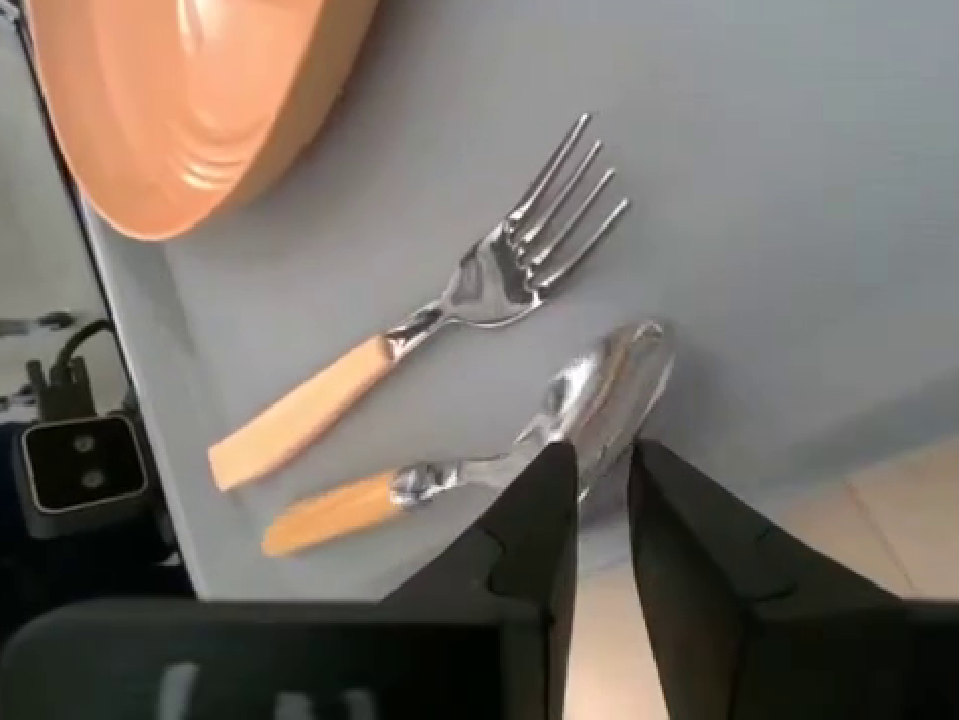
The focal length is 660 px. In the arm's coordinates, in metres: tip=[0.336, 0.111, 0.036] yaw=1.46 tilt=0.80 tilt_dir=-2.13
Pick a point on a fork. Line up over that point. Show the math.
Fork: pixel (516, 265)
Where the gripper would land: (714, 444)
Offset right in the image ~ -0.052 m
Offset up in the image ~ 0.041 m
Image right, in the arm's axes = (cos(yaw), sin(yaw)) = (cos(1.46), sin(1.46)) = (0.111, 0.994)
Image up, in the arm's axes = (-sin(yaw), cos(yaw)) = (-0.994, 0.111)
Move = offset right * image right + offset up * image up = -0.052 * (0.111, 0.994) + 0.041 * (-0.994, 0.111) = (-0.047, -0.047) m
Goal = tip + move = (0.336, 0.111) + (-0.047, -0.047) = (0.289, 0.064) m
Length of the move = sqrt((-0.047)**2 + (-0.047)**2) = 0.066 m
Already lined up (within 0.02 m)? 0.066 >= 0.02, so no
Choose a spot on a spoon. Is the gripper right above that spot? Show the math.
Spoon: pixel (605, 389)
Where the gripper would land: (714, 444)
Offset right in the image ~ -0.016 m
Offset up in the image ~ 0.012 m
Image right, in the arm's axes = (cos(yaw), sin(yaw)) = (cos(1.46), sin(1.46)) = (0.111, 0.994)
Image up, in the arm's axes = (-sin(yaw), cos(yaw)) = (-0.994, 0.111)
Move = offset right * image right + offset up * image up = -0.016 * (0.111, 0.994) + 0.012 * (-0.994, 0.111) = (-0.014, -0.015) m
Goal = tip + move = (0.336, 0.111) + (-0.014, -0.015) = (0.322, 0.096) m
Length of the move = sqrt((-0.014)**2 + (-0.015)**2) = 0.021 m
Lined up (within 0.02 m)? 0.021 >= 0.02, so no
